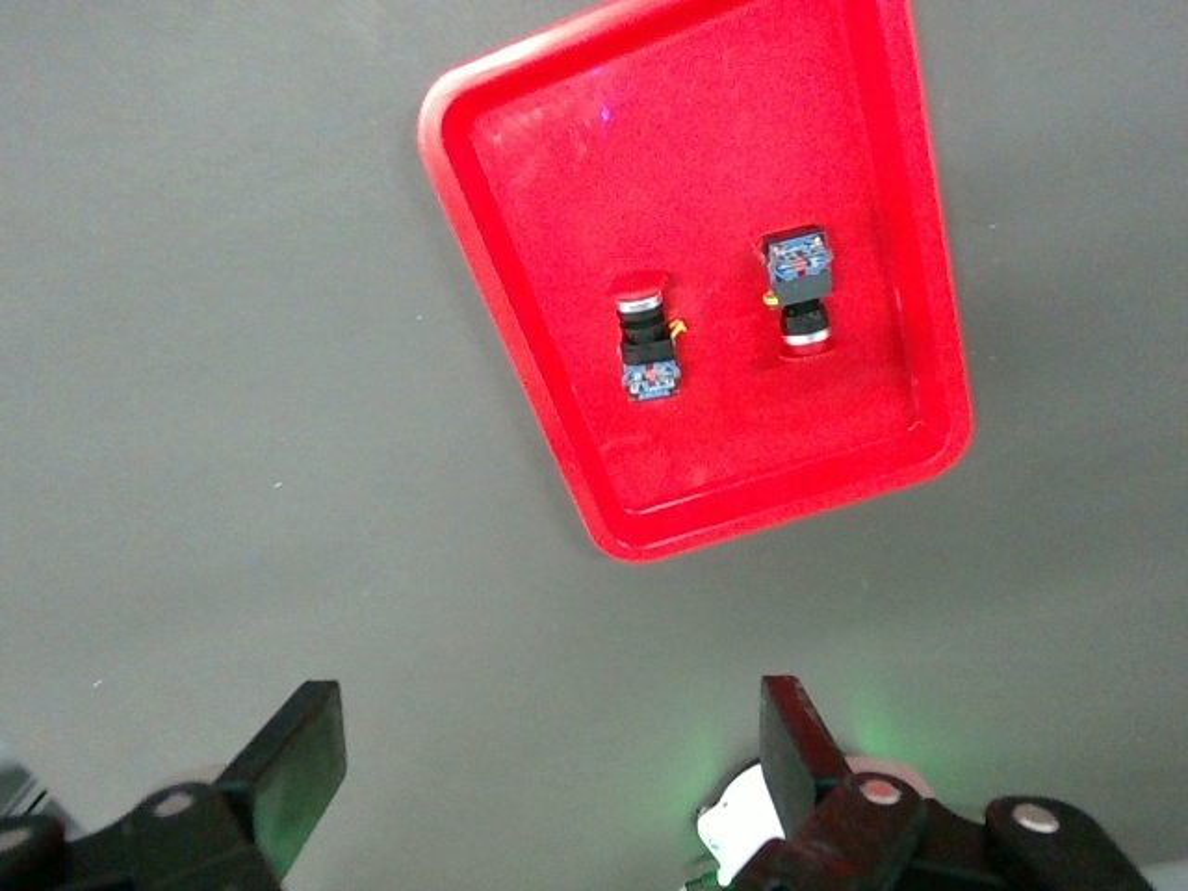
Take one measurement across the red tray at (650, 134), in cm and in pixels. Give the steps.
True size: about 26.3 cm
Edges: (495, 321), (936, 192)
Apparent size = sqrt((936 - 495)^2 + (321 - 192)^2) = 459 px
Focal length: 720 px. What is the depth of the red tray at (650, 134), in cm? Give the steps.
Distance = focal length * true size / apparent size = 720 * 26.3 / 459 = 41.3 cm
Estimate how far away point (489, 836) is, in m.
0.688
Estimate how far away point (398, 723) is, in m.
0.623
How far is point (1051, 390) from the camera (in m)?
0.482
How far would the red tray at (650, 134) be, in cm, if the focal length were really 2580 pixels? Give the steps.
Distance = focal length * true size / apparent size = 2580 * 26.3 / 459 = 147.8 cm
